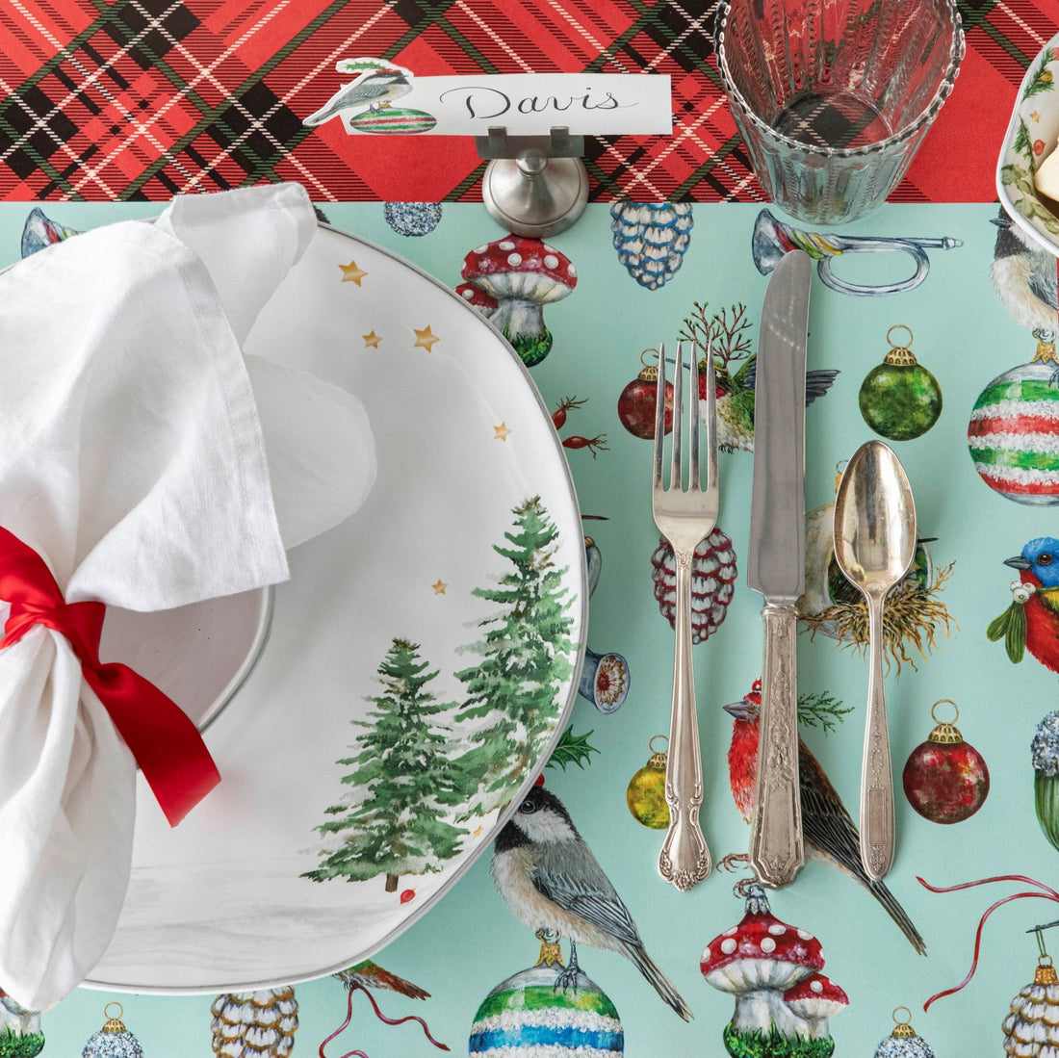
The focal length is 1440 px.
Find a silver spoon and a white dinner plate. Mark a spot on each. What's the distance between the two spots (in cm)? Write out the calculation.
Silver spoon: pixel (876, 574), depth ≈ 52.9 cm
White dinner plate: pixel (350, 628), depth ≈ 52.4 cm
Offset across the image ≈ 19.3 cm
Depth offset = 52.9 - 52.4 = 0.5 cm
Distance = √(offset across the image² + depth offset²) = √(19.3² + 0.5²) = 19.3 cm
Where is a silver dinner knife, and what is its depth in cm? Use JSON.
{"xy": [779, 562], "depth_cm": 52.5}
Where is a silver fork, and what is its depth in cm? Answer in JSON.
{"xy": [685, 537], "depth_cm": 53.2}
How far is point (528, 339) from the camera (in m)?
0.563
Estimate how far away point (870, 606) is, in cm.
52.8
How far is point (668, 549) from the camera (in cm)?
54.4
